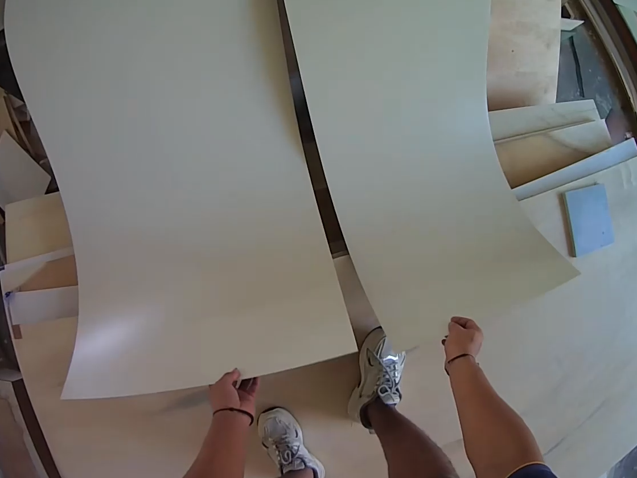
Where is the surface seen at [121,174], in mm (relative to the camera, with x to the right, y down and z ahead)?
(-444, -134, 693)

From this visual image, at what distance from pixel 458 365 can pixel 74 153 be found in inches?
37.76

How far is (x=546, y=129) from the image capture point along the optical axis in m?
1.050

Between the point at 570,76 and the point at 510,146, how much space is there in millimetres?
992

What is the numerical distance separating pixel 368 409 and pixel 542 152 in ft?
3.124

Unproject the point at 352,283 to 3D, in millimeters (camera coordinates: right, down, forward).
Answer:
(76, 100, 789)

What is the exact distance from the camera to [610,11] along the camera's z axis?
1.207 m

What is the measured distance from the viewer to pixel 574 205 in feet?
2.826

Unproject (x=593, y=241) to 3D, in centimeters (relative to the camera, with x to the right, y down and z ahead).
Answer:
(86.1, 3.8, 85.9)

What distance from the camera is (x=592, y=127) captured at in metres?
1.022

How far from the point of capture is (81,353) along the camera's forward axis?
687 millimetres

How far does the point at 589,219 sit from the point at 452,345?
0.723m

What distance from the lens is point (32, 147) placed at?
3.796ft

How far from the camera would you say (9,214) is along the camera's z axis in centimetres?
98.6

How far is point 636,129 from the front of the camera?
4.304 feet

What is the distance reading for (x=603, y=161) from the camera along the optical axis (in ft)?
2.954
